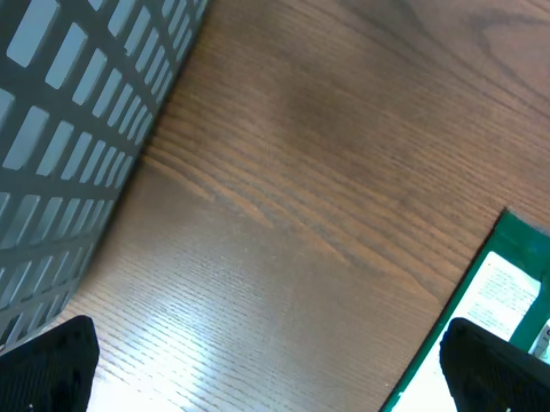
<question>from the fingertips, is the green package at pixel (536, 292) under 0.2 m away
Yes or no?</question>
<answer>No.</answer>
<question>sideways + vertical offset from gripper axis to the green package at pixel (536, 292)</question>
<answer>Right by 0.235 m, down by 0.135 m.</answer>
